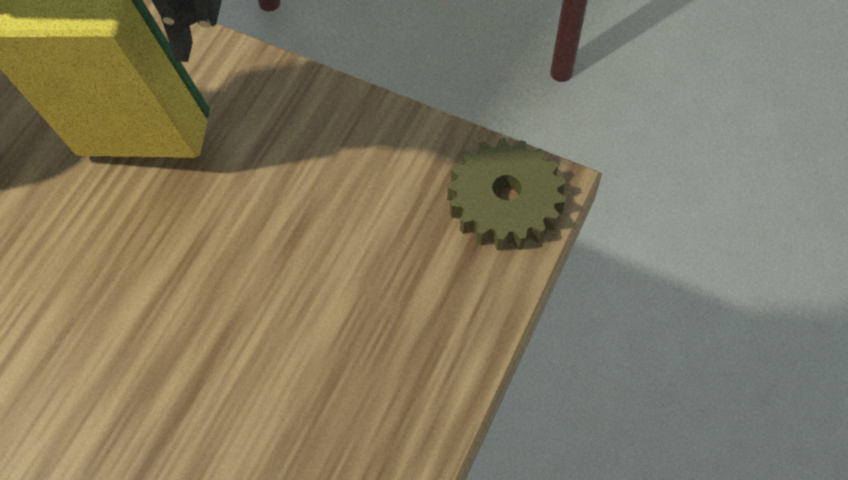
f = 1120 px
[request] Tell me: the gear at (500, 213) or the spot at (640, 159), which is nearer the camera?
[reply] The gear at (500, 213).
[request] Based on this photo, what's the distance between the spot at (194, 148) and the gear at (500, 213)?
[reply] 15.4 cm.
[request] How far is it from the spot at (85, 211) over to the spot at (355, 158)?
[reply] 13.9 cm.
